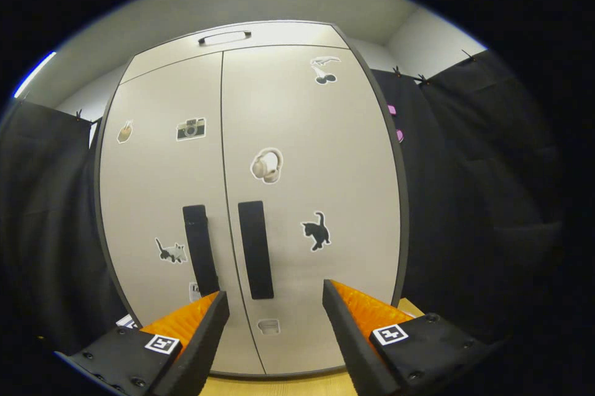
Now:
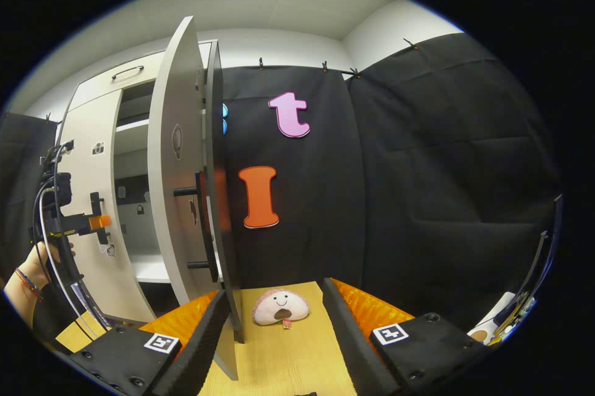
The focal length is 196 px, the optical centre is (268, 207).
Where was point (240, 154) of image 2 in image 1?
hidden
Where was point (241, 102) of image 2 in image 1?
hidden
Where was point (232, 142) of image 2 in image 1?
hidden
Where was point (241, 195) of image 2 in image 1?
hidden
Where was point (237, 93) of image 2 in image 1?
hidden
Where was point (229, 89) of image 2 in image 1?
hidden
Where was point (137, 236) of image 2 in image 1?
hidden
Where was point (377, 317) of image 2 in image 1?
on the gripper
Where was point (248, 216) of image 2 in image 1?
hidden
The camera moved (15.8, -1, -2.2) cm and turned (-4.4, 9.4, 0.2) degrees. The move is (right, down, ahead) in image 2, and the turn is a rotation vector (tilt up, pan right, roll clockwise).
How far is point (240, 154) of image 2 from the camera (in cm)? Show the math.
In image 1: hidden, so can't triangulate
Depth ~ 63.0 cm
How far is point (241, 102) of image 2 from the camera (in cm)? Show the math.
In image 1: hidden, so can't triangulate
Depth ~ 59.4 cm
